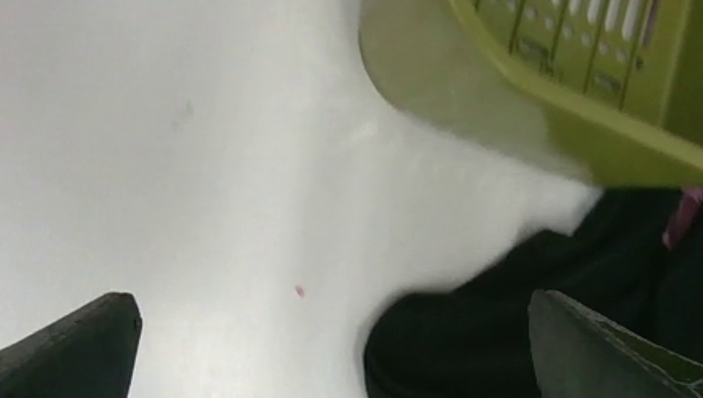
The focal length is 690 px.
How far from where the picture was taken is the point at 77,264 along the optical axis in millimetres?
396

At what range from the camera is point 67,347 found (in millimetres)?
109

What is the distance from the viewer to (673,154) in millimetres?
328

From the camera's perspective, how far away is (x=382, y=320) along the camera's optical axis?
1.467ft

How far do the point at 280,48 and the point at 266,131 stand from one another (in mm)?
54

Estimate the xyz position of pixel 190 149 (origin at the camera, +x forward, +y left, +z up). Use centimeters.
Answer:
(42.1, 9.8, 3.0)

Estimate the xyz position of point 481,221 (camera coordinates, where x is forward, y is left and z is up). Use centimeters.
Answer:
(48.3, -9.0, -1.6)

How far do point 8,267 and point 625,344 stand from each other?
364mm

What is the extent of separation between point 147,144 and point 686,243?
37.0cm

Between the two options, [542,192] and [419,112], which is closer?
[419,112]

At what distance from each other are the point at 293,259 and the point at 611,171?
0.199 meters

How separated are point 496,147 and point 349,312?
0.142m

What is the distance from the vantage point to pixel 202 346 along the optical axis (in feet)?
1.364

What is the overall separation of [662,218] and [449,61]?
0.247m

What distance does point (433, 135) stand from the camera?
0.474 metres

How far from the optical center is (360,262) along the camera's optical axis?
45.2 centimetres

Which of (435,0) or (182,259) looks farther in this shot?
(182,259)

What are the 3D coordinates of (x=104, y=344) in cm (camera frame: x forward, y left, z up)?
(12.6, 4.6, -2.7)

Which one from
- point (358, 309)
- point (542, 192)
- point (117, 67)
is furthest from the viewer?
point (542, 192)

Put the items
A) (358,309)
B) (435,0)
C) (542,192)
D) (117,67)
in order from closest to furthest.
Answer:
(435,0), (117,67), (358,309), (542,192)

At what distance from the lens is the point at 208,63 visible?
1.403 ft

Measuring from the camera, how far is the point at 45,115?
15.56 inches

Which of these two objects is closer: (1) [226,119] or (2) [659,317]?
(1) [226,119]
